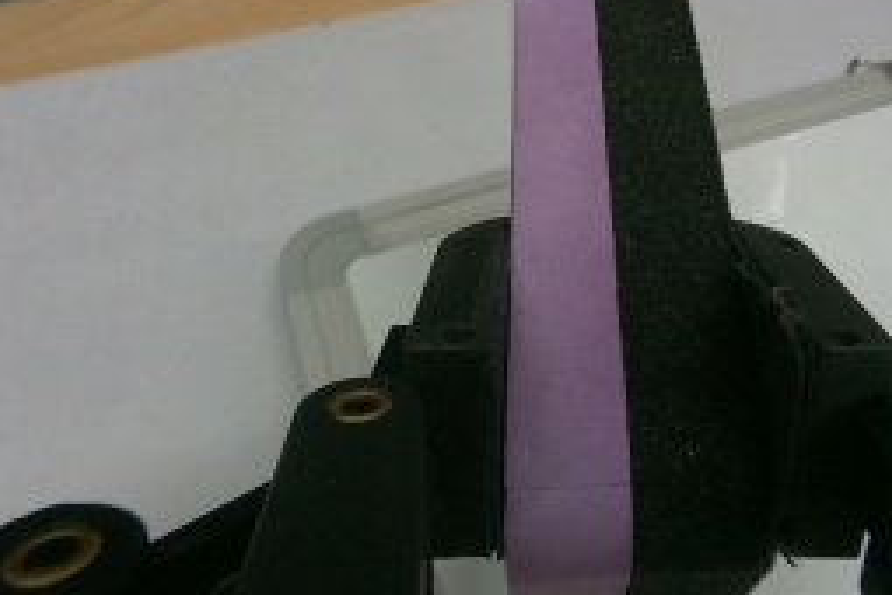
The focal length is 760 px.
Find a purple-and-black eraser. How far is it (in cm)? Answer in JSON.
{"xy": [634, 488], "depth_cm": 7.3}
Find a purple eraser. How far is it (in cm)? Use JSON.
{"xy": [568, 477], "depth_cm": 7.3}
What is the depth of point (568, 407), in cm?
7.7
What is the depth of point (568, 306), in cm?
8.3
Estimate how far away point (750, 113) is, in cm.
25.0
